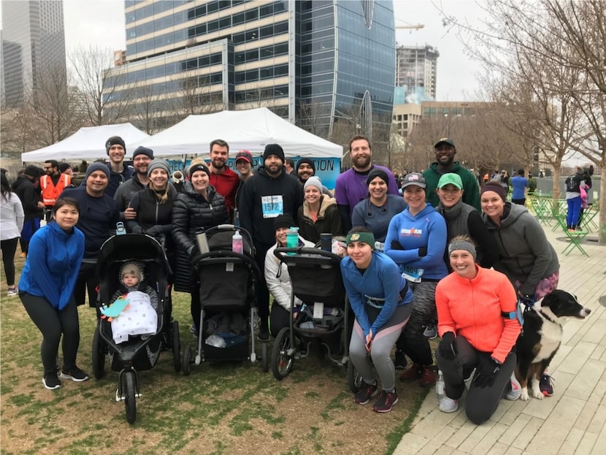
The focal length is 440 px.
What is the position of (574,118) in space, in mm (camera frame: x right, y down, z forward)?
(7545, -3018, 12141)

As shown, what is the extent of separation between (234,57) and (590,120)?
6454cm

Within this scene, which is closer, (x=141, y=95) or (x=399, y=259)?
(x=399, y=259)

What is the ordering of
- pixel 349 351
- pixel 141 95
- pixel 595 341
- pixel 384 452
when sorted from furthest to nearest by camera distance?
pixel 141 95 > pixel 595 341 > pixel 349 351 > pixel 384 452

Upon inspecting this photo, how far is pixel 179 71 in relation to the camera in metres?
66.2

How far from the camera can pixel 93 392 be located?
12.5ft

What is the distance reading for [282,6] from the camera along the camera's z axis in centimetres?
6244

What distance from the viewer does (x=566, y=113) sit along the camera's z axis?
1238 cm

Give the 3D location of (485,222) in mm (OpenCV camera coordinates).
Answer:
(1546, -43, 3715)

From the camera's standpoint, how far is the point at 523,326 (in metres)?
3.57

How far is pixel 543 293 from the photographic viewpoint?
148 inches

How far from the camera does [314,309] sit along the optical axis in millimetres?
3820

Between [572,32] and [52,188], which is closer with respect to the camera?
[572,32]

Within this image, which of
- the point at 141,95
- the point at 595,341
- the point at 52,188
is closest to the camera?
the point at 595,341

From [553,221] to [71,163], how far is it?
1902 centimetres

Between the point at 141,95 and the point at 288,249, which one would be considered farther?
the point at 141,95

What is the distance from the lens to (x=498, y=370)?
10.9 feet

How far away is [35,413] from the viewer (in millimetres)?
3480

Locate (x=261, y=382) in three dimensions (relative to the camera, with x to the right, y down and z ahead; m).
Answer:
(-0.38, 1.41, 3.98)

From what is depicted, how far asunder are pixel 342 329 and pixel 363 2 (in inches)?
2780

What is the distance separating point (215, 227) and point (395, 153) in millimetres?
42326

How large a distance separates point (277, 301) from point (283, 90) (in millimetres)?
61639

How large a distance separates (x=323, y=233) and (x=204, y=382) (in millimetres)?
1794
